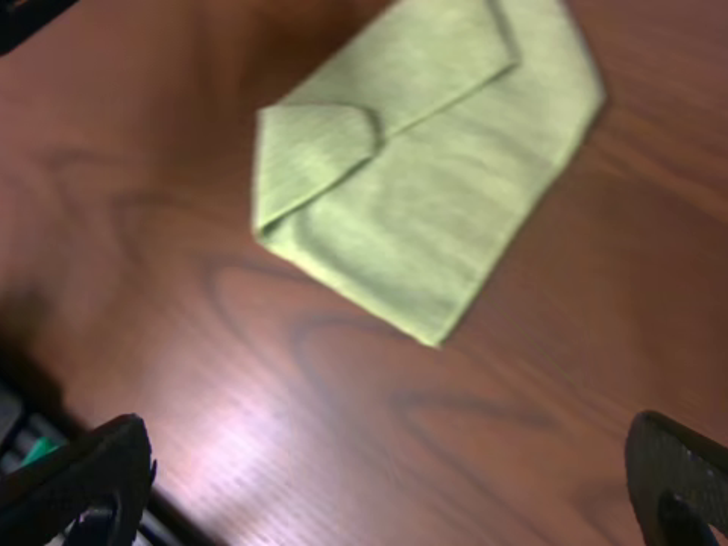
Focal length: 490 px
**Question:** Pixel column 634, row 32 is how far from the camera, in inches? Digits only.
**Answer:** 14.9

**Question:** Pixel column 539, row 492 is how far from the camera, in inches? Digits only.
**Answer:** 12.6

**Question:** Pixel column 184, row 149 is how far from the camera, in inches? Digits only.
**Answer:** 17.6

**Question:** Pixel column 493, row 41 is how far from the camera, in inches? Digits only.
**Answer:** 15.7

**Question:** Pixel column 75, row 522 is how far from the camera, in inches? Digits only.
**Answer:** 3.0

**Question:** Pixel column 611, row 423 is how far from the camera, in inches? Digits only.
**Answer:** 12.6

